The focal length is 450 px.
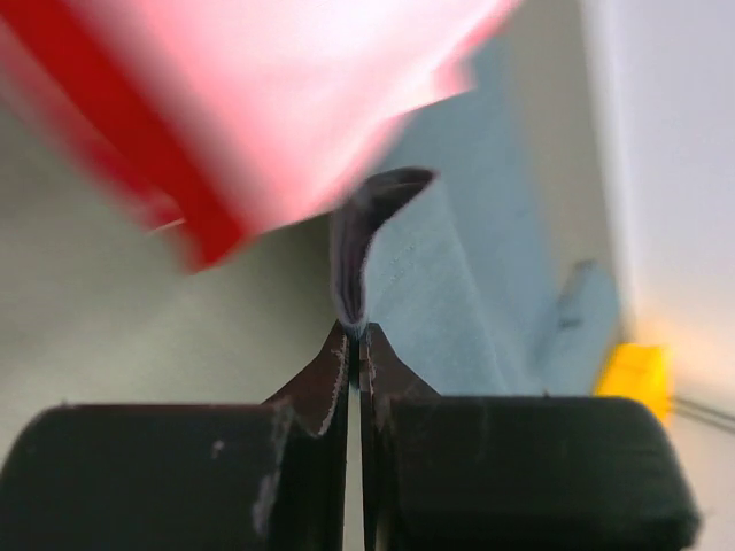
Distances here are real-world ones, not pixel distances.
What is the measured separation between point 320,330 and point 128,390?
0.118 metres

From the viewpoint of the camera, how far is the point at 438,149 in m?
0.340

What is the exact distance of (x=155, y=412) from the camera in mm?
33

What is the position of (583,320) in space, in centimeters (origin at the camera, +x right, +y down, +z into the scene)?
(29.9, 5.9, 62.2)

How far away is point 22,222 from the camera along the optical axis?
178mm

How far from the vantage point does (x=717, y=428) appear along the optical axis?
2.690 ft

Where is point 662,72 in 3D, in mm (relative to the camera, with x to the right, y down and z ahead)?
(308, -216, 468)

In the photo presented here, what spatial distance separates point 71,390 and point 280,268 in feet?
0.391

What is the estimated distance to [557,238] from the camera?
1.684ft

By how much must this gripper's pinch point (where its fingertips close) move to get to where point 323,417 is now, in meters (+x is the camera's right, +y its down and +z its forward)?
(-0.004, 0.005, -0.074)

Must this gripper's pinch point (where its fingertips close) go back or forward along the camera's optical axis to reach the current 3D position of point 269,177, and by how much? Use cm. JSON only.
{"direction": "back", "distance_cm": 3.4}

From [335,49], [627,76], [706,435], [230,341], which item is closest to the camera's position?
[335,49]

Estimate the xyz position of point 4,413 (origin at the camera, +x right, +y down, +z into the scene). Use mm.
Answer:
(-152, 57, 186)

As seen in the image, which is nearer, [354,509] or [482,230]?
[354,509]

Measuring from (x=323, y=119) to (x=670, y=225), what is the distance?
0.631 m

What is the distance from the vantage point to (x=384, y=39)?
0.132 m

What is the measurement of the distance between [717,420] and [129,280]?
3.317 ft

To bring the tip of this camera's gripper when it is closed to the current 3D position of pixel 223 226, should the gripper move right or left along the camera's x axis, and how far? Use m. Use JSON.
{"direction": "left", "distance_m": 0.038}

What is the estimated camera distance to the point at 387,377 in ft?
0.319

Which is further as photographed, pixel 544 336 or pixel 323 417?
pixel 544 336

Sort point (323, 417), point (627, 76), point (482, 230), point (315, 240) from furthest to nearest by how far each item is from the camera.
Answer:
point (627, 76), point (482, 230), point (315, 240), point (323, 417)

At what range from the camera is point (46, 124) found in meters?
0.177

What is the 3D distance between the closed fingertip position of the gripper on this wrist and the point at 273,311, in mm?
130

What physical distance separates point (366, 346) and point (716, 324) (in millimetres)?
763

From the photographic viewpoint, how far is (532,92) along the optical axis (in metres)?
0.417

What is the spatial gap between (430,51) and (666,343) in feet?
2.686

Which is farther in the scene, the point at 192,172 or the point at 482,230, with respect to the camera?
the point at 482,230
